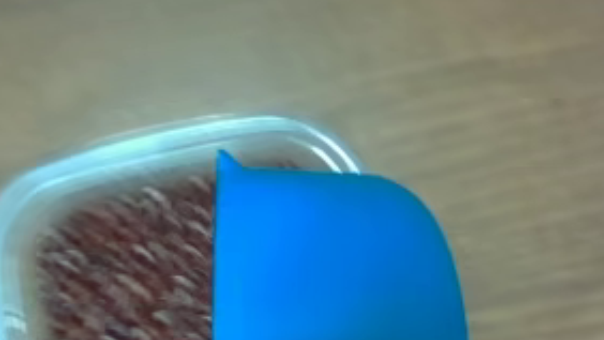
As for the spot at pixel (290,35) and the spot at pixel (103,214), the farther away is the spot at pixel (290,35).
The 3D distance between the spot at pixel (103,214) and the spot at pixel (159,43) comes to 103 millimetres.
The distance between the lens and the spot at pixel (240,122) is 276 millimetres.
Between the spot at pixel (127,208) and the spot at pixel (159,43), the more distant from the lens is the spot at pixel (159,43).
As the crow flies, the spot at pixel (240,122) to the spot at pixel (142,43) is 109 millimetres.
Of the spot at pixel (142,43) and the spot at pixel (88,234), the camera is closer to the spot at pixel (88,234).
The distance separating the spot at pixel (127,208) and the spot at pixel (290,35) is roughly 126 millimetres.
